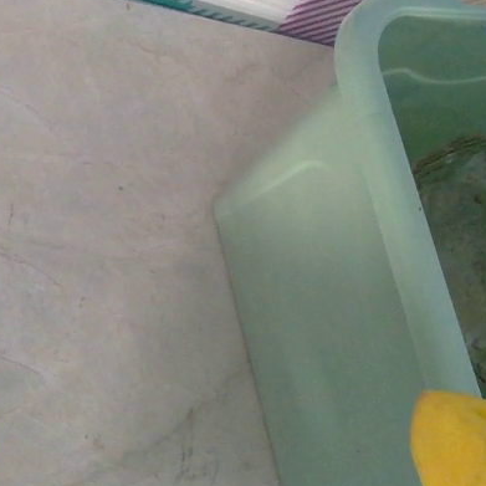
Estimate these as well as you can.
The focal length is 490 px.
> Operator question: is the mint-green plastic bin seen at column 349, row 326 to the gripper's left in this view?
No.
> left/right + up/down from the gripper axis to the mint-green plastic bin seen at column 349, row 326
Right: 7.1 centimetres, then down: 6.5 centimetres.
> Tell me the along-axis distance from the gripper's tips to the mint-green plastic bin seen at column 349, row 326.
11.7 centimetres.
